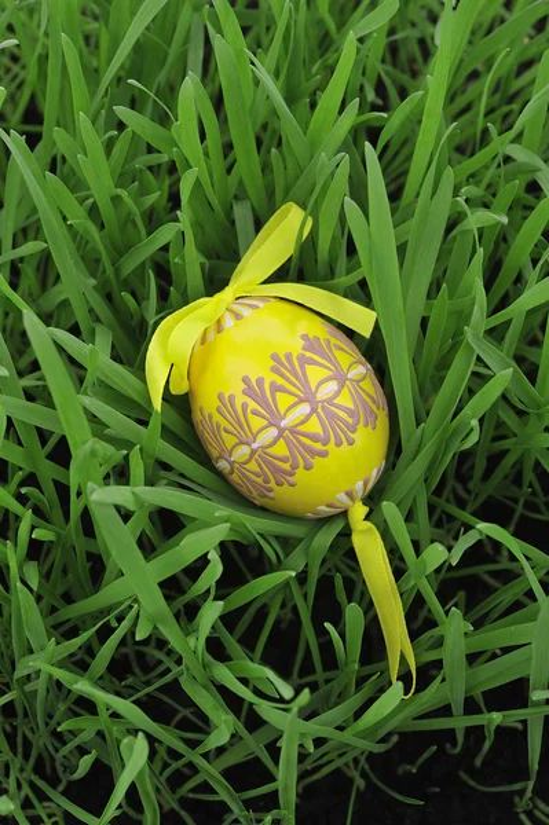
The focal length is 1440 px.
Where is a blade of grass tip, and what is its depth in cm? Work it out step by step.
Position in the image: (385, 286)
Edge pixels: (366, 146), (405, 446)
Size in the image = √((405 - 366)² + (446 - 146)²) = 303 px
Physical size ≈ 7.4 cm
Distance from the camera = focal length · physical size / size in the image = 1440 · 7.4 / 303 = 35.2 cm
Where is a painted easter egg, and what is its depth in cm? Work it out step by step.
Position in the image: (288, 407)
Edge pixels: (224, 314), (351, 503)
Size in the image = √((351 - 224)² + (503 - 314)²) = 228 px
Physical size ≈ 5.7 cm
Distance from the camera = focal length · physical size / size in the image = 1440 · 5.7 / 228 = 36.0 cm
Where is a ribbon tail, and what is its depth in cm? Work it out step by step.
Position in the image: (384, 596)
Edge pixels: (361, 505), (412, 693)
Size in the image = √((412 - 361)² + (693 - 505)²) = 195 px
Physical size ≈ 5.0 cm
Distance from the camera = focal length · physical size / size in the image = 1440 · 5.0 / 195 = 36.9 cm
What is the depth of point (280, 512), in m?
0.374
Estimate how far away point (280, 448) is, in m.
0.355
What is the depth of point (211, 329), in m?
0.369
